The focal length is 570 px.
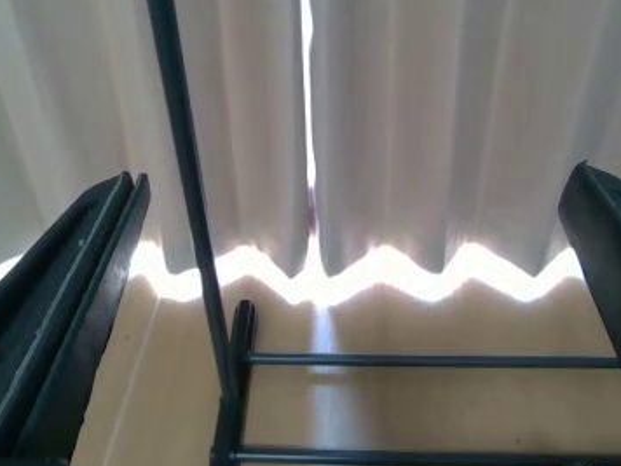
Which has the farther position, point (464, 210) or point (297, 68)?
point (464, 210)

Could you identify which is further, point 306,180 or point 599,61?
point 306,180

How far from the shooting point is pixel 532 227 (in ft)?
3.094

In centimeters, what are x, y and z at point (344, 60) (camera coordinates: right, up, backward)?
(4.7, 24.1, -77.6)

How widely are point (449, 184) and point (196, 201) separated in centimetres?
45.6

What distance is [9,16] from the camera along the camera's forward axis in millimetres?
770

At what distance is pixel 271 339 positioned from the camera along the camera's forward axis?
939 mm

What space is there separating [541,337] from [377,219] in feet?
1.079

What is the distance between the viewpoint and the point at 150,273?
1.048m

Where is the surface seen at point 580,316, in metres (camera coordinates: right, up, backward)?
(0.452, -0.140, -0.950)

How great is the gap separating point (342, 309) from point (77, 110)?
0.538 meters

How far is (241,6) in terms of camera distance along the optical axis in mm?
747

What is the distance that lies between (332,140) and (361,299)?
30.0cm

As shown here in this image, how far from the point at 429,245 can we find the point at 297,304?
0.827 ft

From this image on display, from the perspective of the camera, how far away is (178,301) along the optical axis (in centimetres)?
100.7

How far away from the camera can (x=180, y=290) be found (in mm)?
1023

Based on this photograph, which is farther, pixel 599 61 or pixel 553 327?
pixel 553 327

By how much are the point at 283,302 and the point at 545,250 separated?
46.0cm

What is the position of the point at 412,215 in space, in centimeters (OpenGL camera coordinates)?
(17.1, 3.1, -94.9)

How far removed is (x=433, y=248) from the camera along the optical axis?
3.224ft

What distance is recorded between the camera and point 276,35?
75.1cm
